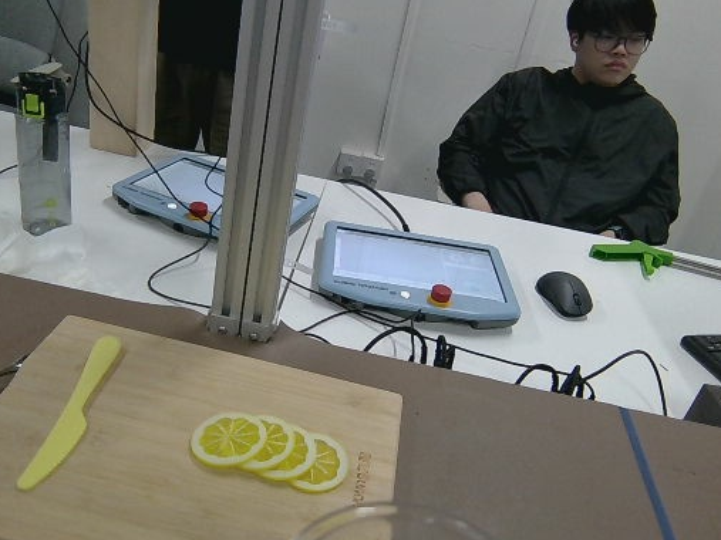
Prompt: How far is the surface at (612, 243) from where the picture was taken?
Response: ~1.29 meters

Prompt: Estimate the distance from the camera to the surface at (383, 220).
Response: ~1.22 meters

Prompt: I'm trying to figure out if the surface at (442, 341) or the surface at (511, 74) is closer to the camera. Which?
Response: The surface at (442, 341)

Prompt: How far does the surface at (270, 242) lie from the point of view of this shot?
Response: ~0.61 meters

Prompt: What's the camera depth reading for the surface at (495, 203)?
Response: ~1.69 meters

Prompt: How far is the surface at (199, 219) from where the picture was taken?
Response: ~1.03 meters

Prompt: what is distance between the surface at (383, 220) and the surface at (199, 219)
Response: ~0.35 meters

